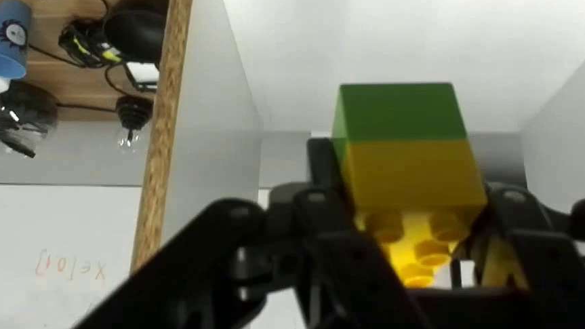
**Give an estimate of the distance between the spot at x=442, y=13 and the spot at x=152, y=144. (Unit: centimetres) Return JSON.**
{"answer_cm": 23.2}

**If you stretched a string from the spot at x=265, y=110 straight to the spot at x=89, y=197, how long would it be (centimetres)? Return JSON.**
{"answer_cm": 99.0}

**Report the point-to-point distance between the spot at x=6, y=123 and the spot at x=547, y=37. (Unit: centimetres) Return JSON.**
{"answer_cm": 114.1}

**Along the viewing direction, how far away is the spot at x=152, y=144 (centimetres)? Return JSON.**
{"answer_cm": 21.9}

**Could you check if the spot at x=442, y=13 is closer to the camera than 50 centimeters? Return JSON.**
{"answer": true}

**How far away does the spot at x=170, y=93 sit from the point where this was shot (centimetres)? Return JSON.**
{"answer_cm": 22.8}

